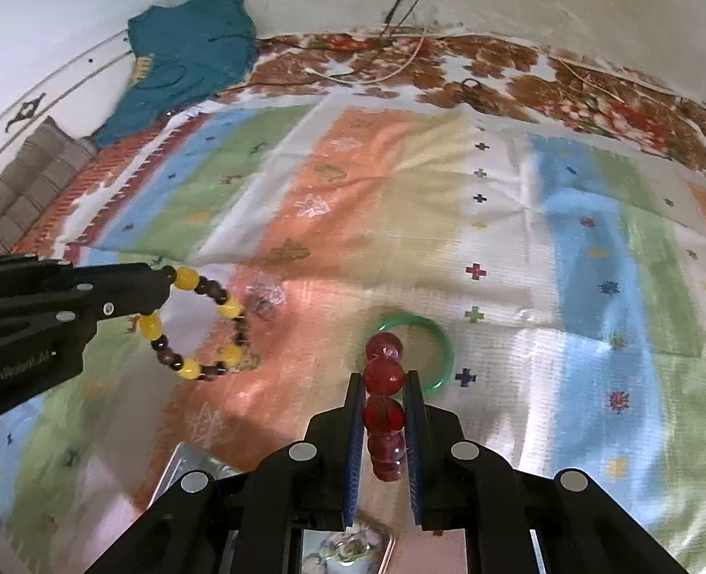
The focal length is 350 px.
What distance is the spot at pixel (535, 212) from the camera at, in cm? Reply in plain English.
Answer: The depth of the spot at pixel (535, 212) is 36.4 cm.
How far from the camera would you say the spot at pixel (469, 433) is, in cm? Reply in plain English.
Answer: The camera sees the spot at pixel (469, 433) at a depth of 22.6 cm.
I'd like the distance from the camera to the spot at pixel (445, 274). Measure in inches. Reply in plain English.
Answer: The estimated depth of the spot at pixel (445, 274) from the camera is 12.5 in.
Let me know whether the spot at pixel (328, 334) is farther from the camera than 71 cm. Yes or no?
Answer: No
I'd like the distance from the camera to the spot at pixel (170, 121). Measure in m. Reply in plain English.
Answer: The spot at pixel (170, 121) lies at roughly 0.636 m from the camera.
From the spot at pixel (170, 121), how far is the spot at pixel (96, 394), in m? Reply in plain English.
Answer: Measured point to point, the spot at pixel (170, 121) and the spot at pixel (96, 394) are 0.610 m apart.
